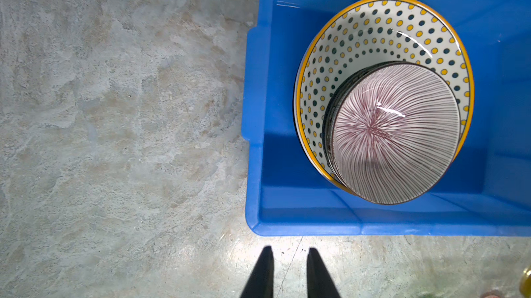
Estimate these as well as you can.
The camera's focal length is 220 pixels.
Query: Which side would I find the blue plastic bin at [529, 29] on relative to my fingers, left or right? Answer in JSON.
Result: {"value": "right"}
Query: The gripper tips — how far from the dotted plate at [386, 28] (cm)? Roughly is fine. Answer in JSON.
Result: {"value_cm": 25}
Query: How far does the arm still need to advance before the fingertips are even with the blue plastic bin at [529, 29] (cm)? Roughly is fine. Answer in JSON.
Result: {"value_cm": 24}
